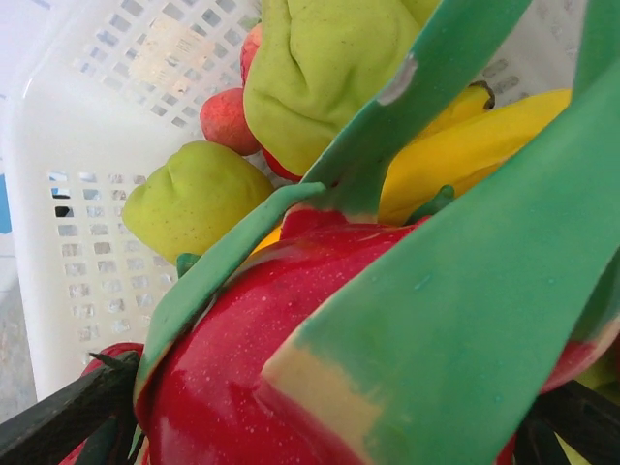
How far back from the lens is the dragon fruit near <271, 387>? Answer in centimetres. 6.4 cm.
How far is pixel <571, 193> located from the dragon fruit near <271, 387>? Answer in centimetres. 6.1 cm.
Camera distance of pixel <184, 160>? Answer in centimetres. 17.8 cm.
What's the 3D distance pixel <91, 389> to pixel <519, 80>? Answer in centimetres. 19.3 cm.
How far back from the lens is pixel <91, 389>? Answer in centimetres. 7.2 cm.
Estimate how far from the lens pixel <152, 212> is. Answer in centimetres. 17.7 cm.
At what distance from the camera does pixel <571, 193> appear? Answer in centimetres. 6.4 cm.
